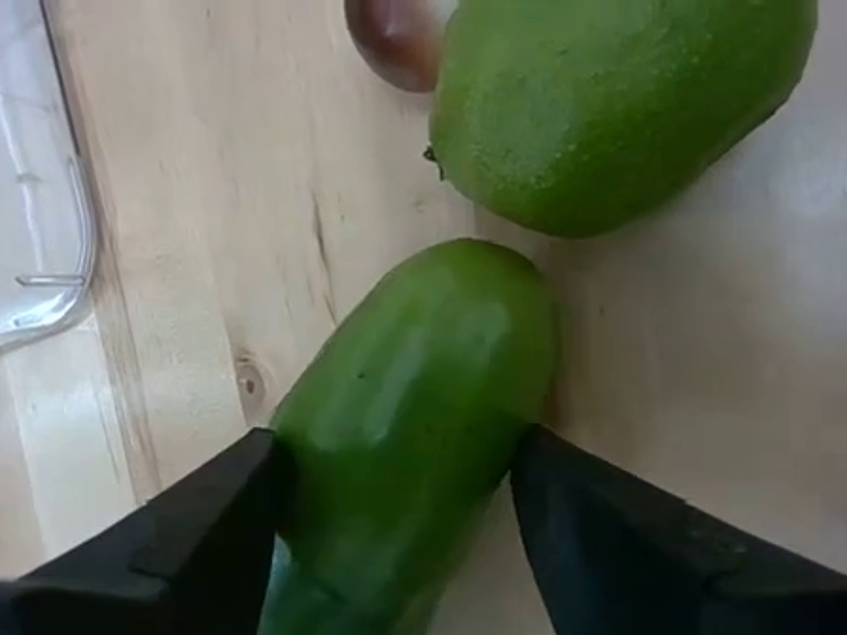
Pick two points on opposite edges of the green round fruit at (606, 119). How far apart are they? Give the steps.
Real span ≈ 4.5 cm
Edge pixels: (432, 119), (768, 119)
Apparent span = 768 - 432 = 336 px
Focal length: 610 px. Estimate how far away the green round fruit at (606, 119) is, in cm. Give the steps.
Depth = focal length · real span / apparent span = 610 · 4.5 / 336 = 8.2 cm
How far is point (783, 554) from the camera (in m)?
0.063
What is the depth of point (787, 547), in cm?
10.6
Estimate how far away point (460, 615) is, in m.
0.134
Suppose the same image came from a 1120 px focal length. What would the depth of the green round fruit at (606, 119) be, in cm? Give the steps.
Depth = focal length · real span / apparent span = 1120 · 4.5 / 336 = 15.0 cm
